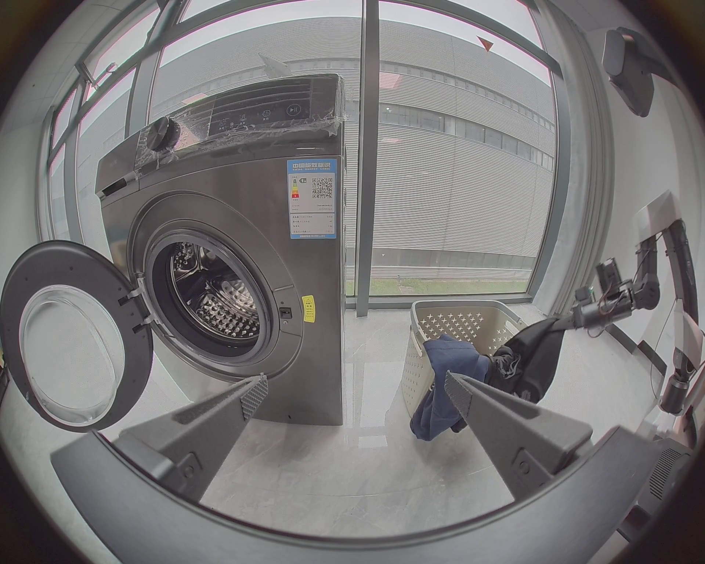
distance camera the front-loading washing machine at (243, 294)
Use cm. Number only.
60.5

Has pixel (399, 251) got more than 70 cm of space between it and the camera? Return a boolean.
True

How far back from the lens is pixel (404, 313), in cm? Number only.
112.6

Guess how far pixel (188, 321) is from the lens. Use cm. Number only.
40.7

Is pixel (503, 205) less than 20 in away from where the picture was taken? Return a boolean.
False

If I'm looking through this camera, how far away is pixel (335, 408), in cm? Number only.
46.6

